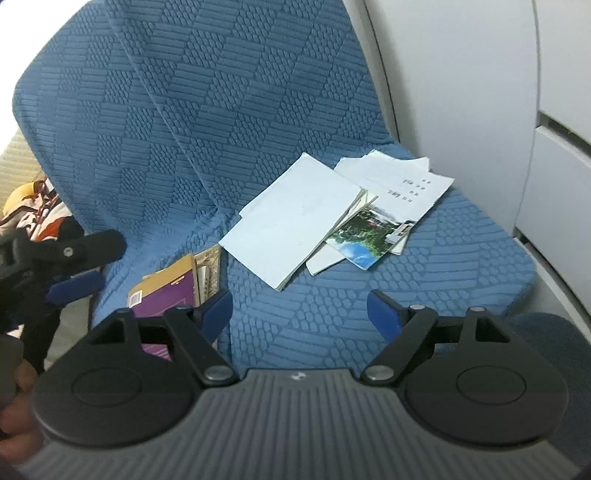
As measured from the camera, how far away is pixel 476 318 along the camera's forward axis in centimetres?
7.5

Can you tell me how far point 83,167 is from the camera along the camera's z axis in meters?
0.438

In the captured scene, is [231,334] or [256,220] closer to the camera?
[231,334]

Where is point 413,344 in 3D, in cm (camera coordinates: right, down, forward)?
(3.2, 3.3, 6.6)

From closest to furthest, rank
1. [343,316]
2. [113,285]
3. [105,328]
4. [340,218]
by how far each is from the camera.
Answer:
[105,328] < [343,316] < [340,218] < [113,285]

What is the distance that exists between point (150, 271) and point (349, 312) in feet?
1.295

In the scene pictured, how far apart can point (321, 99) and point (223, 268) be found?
1.028 ft

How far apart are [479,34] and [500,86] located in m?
0.076

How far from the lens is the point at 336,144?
1.559 feet

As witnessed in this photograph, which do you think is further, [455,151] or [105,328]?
[455,151]

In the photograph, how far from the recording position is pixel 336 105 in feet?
1.407

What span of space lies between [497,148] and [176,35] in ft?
1.706

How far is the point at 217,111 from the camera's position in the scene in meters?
0.399

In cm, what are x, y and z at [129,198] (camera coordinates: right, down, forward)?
(-35.8, -5.8, 50.0)

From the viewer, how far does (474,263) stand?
258 millimetres

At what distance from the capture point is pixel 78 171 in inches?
17.21

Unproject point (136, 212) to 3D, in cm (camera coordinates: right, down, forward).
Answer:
(-35.1, -2.8, 52.1)

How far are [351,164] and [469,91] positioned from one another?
0.781ft

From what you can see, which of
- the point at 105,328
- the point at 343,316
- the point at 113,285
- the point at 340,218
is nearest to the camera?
the point at 105,328

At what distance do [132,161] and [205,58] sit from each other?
0.248m

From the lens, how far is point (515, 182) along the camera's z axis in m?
0.320

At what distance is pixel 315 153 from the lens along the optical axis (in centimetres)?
48.3
